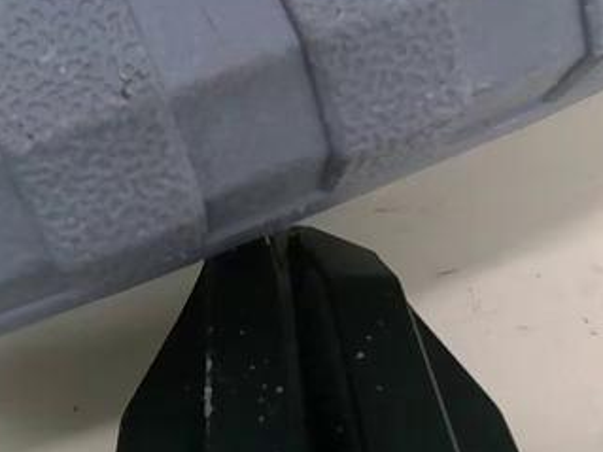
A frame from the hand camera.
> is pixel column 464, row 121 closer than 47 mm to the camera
No
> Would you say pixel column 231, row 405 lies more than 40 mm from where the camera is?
Yes
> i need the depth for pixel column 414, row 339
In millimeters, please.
About 70 mm
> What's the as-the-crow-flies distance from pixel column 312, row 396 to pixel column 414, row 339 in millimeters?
About 11 mm
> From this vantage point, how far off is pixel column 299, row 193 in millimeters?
About 68 mm
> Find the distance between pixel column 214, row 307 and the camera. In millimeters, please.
About 72 mm
